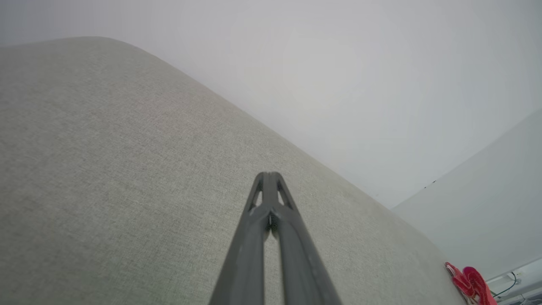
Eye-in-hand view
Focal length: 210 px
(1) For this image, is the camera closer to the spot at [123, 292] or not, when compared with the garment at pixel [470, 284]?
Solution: yes
